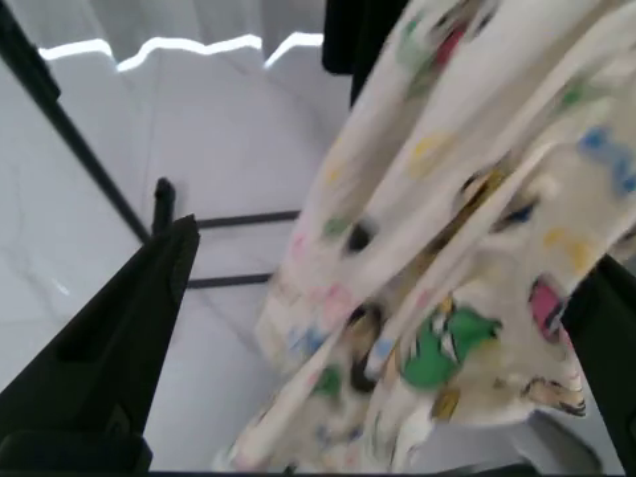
distance camera the spot at pixel (122,243)
A rough figure will do. Don't use digits. nine hundred forty-seven millimetres
Next: depth of the spot at pixel (141,159) minus depth of the spot at pixel (28,312). A rough figure will do. Don't use digits. one hundred ninety-four millimetres
Depth estimate for the spot at pixel (225,33), please. A rough figure will do. Don't use digits. one thousand two hundred thirty-two millimetres
